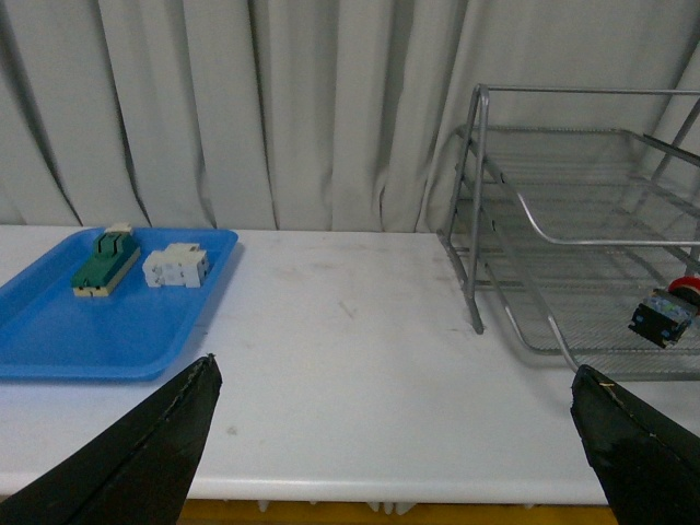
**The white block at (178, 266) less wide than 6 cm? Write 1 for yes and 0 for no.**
0

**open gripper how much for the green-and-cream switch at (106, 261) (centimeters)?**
5.4 cm

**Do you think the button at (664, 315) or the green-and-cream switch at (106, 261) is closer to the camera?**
The button

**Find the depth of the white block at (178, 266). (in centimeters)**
58.0 cm

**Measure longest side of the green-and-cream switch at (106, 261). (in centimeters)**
11.8 cm

